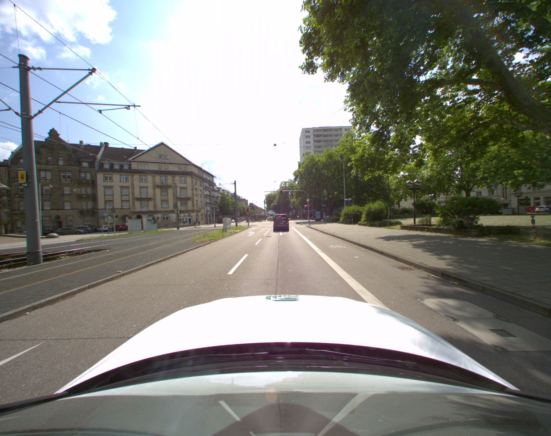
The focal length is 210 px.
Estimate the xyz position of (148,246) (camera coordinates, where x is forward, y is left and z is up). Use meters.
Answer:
(11.47, 7.25, -1.63)

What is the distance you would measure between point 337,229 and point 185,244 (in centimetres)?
1389

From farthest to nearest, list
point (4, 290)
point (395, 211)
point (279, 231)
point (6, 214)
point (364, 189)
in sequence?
point (364, 189), point (395, 211), point (6, 214), point (279, 231), point (4, 290)

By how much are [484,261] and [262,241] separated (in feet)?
33.2

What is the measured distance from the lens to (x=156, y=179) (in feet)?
192

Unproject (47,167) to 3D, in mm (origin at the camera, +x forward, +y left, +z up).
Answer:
(48998, 55163, 11456)

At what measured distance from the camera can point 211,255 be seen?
8590mm

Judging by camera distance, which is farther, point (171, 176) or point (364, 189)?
point (171, 176)

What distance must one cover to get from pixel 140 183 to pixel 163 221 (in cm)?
1194

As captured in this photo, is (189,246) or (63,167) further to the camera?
(63,167)

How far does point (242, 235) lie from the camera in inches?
696

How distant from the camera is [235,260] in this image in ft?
24.4

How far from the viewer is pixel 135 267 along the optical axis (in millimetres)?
6188

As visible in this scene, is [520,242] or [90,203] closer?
[520,242]

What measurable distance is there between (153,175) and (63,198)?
65.5 feet

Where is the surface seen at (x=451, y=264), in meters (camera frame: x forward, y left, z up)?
(5.60, -4.68, -1.27)

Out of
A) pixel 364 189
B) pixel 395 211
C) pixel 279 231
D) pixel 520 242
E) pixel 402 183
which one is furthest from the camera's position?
pixel 402 183

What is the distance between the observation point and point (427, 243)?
8915mm

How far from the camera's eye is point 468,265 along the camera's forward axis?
5.39 m

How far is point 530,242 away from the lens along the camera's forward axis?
746 centimetres

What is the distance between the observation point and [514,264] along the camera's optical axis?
5270 millimetres

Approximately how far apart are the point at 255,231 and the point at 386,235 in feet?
44.3

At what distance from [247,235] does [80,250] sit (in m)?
10.3
